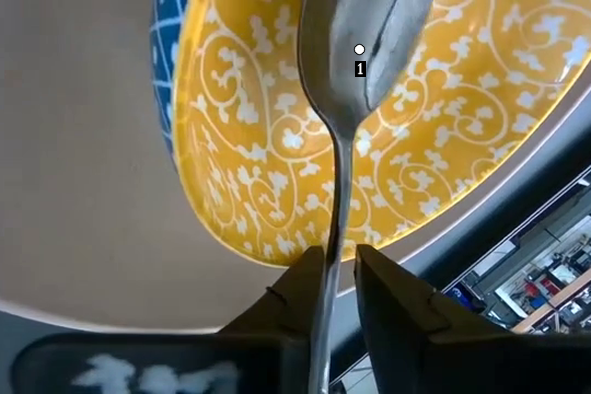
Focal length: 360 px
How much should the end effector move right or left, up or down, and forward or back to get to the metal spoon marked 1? right by 0.003 m, up by 0.060 m and back by 0.004 m
